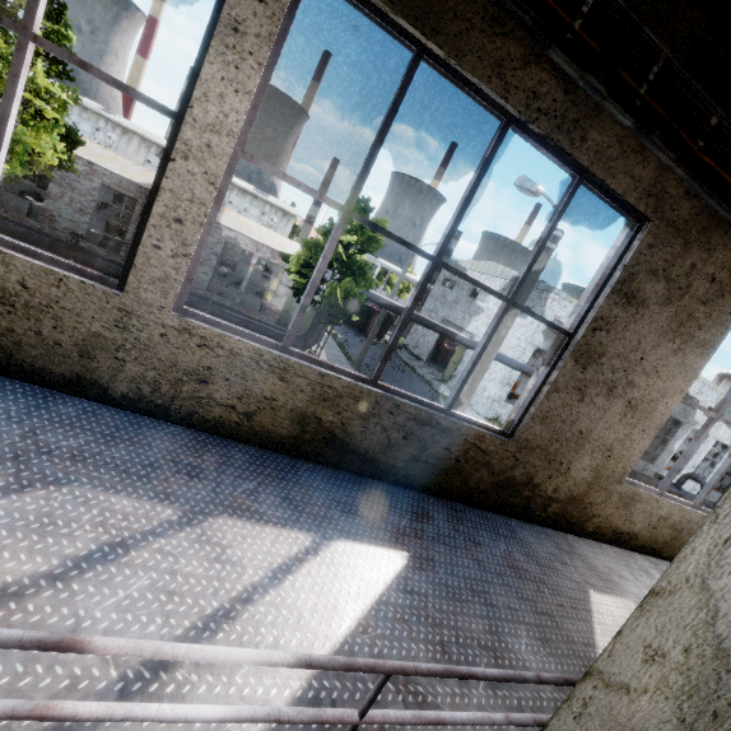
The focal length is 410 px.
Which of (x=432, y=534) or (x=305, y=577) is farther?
(x=432, y=534)

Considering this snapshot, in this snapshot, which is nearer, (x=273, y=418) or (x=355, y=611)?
(x=355, y=611)

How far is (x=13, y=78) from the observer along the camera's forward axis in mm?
2493

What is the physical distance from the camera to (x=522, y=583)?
3.78m

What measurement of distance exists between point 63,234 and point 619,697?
26268 millimetres

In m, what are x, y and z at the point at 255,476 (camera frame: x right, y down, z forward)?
(-0.91, 0.92, 3.34)

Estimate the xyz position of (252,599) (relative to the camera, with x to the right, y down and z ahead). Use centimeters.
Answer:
(-63, 131, 228)

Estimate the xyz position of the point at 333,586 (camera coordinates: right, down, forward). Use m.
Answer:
(-0.21, 1.44, 2.65)

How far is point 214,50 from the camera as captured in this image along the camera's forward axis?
8.74 feet

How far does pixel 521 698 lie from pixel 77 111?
49.5m

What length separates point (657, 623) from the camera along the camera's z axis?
1.46m

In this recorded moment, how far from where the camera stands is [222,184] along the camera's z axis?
9.87 feet

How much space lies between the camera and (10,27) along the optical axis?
2.41m

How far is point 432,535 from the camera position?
381cm

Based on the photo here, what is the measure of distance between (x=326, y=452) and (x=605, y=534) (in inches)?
170

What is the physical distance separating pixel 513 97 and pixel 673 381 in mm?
3831

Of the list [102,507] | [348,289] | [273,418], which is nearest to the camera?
[102,507]

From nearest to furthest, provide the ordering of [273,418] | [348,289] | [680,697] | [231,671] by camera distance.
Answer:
1. [680,697]
2. [231,671]
3. [273,418]
4. [348,289]

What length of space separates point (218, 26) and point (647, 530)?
7551 millimetres

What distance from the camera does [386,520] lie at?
3.68 m

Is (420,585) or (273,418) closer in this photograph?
(420,585)

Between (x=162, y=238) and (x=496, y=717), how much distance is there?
3.44 m

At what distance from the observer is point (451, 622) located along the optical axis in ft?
9.43
